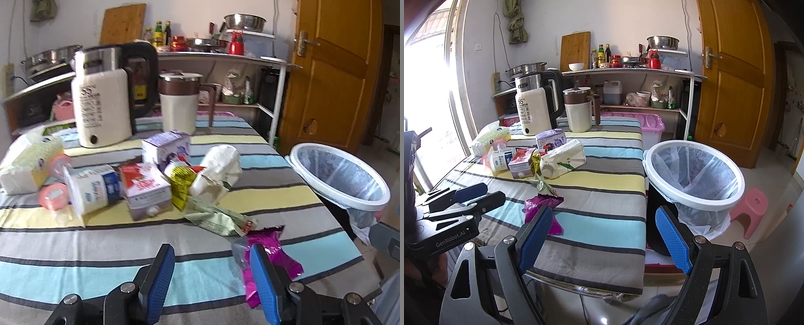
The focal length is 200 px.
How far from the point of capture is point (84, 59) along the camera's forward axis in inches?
12.82

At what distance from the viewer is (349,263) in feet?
0.518

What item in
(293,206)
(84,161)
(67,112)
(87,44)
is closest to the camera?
(293,206)

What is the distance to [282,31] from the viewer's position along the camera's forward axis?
1.234 m

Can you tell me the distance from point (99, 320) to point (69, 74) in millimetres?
1176

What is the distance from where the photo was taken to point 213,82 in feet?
4.643

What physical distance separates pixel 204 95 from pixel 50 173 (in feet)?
3.711

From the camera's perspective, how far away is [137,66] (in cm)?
117.2

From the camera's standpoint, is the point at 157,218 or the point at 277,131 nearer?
the point at 157,218

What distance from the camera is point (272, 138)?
46.68 inches

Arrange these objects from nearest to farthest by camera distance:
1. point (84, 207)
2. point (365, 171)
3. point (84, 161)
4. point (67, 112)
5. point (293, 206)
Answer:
point (84, 207)
point (293, 206)
point (84, 161)
point (365, 171)
point (67, 112)

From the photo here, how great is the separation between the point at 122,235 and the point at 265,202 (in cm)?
18.3

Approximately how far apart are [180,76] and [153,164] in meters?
0.212

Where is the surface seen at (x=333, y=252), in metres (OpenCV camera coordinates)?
(0.153, 0.097, 0.176)

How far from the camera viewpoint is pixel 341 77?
1.080 m

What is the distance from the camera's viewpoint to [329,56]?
1008mm

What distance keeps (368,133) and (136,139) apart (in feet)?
10.297

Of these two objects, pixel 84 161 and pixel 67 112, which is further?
pixel 67 112

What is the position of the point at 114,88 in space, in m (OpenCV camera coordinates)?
(-0.176, -0.159, 0.370)

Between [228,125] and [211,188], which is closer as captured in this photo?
[211,188]

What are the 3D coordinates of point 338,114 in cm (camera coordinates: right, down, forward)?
(102.1, -41.0, 122.2)

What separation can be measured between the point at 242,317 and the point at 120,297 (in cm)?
11.4

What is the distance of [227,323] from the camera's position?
11.8 cm
